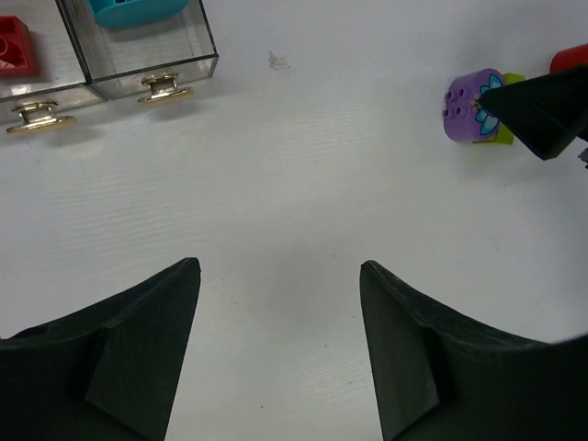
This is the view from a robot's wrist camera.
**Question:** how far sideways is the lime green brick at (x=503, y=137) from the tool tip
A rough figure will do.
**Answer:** Roughly 0.20 meters to the right.

